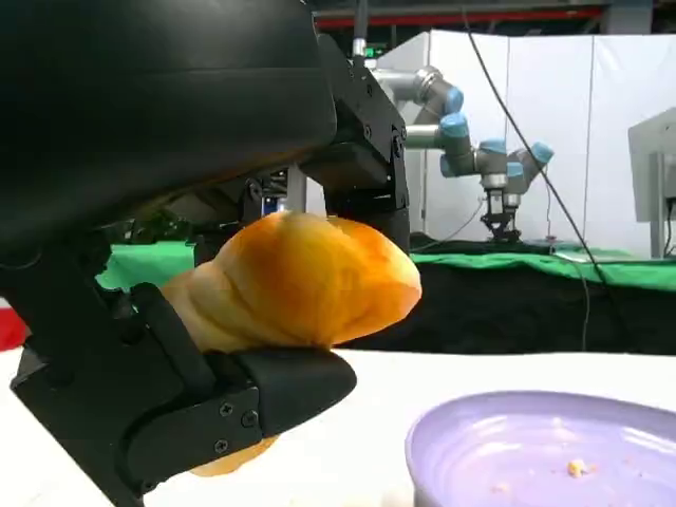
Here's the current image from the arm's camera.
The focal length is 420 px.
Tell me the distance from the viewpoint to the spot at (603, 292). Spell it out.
Seventy-four centimetres
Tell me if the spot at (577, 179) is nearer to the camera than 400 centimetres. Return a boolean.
True
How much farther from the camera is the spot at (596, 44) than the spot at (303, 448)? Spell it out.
One hundred sixty-seven centimetres
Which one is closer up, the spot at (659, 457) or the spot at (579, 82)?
The spot at (659, 457)
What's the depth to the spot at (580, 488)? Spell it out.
Twenty-one centimetres
